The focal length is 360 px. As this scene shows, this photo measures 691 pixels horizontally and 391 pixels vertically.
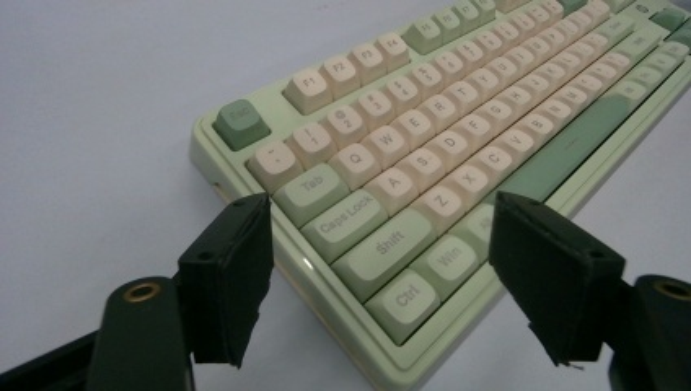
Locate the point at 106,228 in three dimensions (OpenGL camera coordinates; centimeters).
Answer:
(-10.9, -1.5, -16.0)

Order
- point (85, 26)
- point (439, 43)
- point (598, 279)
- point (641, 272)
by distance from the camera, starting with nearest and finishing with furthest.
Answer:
1. point (598, 279)
2. point (641, 272)
3. point (439, 43)
4. point (85, 26)

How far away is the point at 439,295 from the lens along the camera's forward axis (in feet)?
0.419

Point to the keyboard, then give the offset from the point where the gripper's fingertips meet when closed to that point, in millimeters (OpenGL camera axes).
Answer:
(408, 153), offset (20, 27, -52)

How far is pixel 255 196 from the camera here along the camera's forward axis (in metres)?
0.095

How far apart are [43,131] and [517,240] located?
0.235 m

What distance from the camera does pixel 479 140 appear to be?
0.559 feet

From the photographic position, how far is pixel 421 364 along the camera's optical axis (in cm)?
11.9

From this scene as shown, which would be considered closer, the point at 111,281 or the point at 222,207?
the point at 111,281

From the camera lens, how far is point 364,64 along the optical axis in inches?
7.16

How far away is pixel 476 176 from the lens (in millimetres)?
155

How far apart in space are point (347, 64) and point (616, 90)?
0.517 feet

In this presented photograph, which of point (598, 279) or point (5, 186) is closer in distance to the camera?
point (598, 279)

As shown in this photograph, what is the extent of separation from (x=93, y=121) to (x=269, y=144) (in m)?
0.121

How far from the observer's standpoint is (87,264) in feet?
0.493

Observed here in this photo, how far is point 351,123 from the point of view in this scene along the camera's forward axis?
0.531 ft

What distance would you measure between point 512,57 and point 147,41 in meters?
0.238

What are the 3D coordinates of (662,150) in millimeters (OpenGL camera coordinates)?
(195, 28, -216)
